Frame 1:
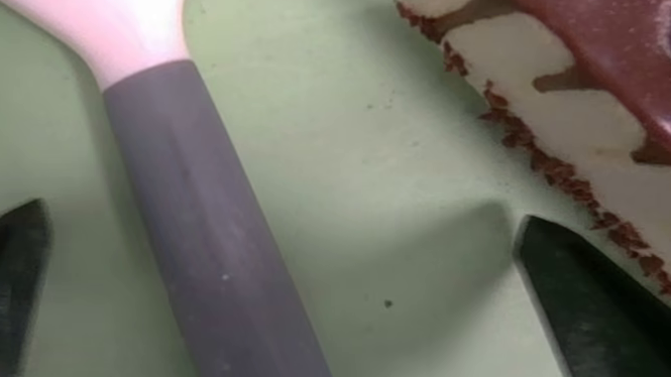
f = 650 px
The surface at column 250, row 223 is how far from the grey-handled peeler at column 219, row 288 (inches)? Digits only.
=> 0.5
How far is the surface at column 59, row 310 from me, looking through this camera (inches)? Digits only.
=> 4.8
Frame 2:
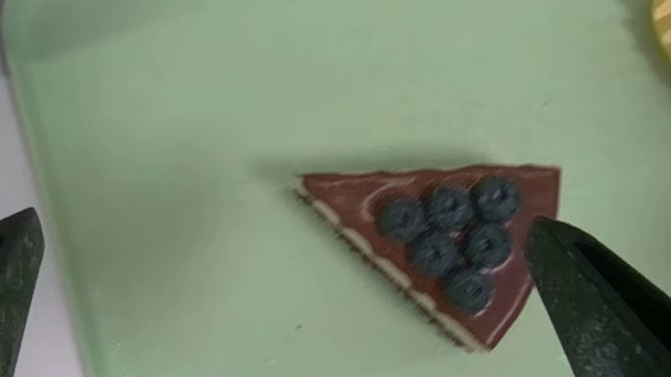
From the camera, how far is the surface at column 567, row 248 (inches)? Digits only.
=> 4.5
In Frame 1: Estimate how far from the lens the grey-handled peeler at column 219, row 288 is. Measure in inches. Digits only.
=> 4.3
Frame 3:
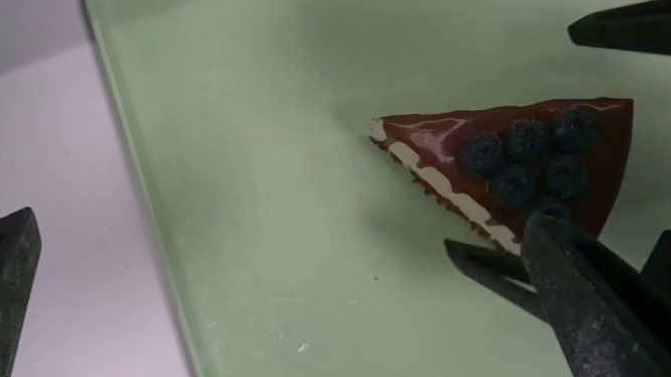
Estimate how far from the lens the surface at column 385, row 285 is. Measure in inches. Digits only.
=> 11.6
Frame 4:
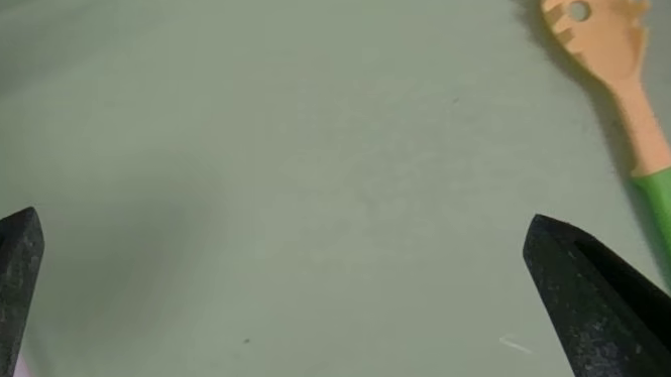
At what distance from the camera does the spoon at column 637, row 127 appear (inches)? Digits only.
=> 11.5
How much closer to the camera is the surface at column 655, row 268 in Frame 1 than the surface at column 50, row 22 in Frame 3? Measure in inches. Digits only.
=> 6.4
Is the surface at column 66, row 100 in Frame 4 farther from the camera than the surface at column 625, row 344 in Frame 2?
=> yes
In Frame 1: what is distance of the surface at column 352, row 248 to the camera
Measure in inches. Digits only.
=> 5.2
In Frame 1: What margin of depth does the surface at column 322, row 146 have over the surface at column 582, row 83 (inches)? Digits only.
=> 1.2
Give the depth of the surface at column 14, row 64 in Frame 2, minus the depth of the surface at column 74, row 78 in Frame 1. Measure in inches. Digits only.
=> 5.9
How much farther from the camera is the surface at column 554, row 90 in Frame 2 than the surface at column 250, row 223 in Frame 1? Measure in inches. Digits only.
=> 7.0
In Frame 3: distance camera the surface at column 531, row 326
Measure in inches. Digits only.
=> 11.6
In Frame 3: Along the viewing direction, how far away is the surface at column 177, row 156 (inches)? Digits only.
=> 11.6
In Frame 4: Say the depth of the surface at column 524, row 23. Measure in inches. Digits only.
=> 12.1
